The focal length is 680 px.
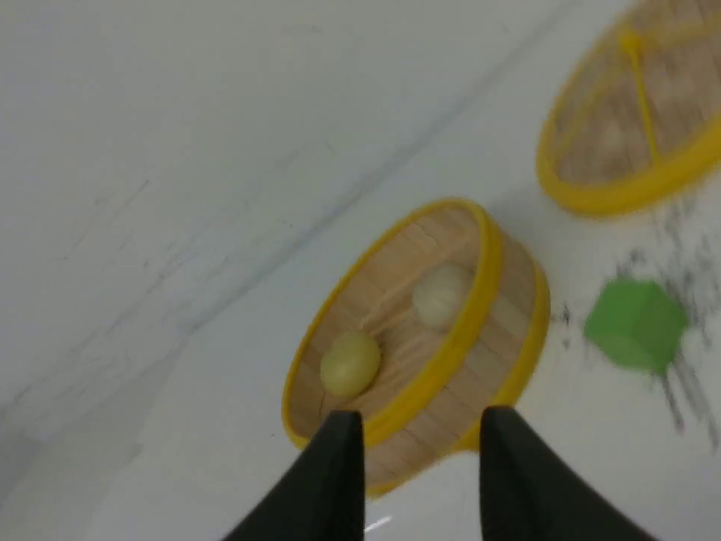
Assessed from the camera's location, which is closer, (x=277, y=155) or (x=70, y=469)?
(x=277, y=155)

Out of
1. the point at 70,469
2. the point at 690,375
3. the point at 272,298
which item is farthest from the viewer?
the point at 70,469

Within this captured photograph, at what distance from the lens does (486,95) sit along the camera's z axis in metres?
0.77

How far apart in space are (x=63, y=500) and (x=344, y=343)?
0.78 metres

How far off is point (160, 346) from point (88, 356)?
133 mm

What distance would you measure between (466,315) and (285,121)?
1.703 feet

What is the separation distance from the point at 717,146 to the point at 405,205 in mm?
409

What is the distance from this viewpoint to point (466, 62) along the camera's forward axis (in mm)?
775

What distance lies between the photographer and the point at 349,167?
2.943 ft

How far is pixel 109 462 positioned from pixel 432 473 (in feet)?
2.51

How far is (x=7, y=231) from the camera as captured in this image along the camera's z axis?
102.7 centimetres

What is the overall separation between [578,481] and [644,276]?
35.0 centimetres

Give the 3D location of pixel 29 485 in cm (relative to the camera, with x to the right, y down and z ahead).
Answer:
(-62.6, 40.7, 132.1)

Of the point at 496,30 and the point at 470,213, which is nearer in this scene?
the point at 470,213

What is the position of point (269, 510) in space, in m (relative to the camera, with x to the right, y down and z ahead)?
(-0.011, 0.029, 0.084)

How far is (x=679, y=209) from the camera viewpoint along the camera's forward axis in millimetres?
413

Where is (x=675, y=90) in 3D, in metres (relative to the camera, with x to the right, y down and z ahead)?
(0.201, -0.115, 0.431)

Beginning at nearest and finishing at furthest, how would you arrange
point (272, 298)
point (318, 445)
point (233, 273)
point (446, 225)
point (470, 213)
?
point (318, 445) → point (470, 213) → point (446, 225) → point (272, 298) → point (233, 273)

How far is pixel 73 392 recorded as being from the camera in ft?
4.18

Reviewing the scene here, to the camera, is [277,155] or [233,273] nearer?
[277,155]

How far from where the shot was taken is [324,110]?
84.3 cm

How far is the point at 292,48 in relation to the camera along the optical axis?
79.1cm

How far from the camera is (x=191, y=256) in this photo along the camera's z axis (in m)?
1.03
